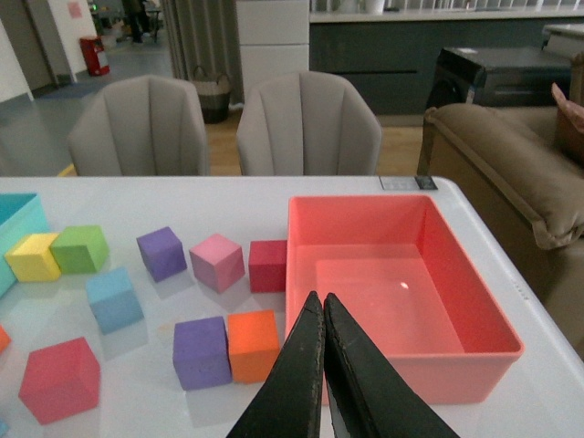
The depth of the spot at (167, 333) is 51.6 cm.
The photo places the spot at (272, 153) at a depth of 123.3 cm.
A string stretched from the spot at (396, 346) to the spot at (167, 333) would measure 31.9 cm.
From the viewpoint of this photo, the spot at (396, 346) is 48.6 cm away.
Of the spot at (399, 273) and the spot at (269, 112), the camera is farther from the spot at (269, 112).
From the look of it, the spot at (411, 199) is 61.8 cm from the camera.
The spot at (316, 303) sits 9.2 cm from the camera.
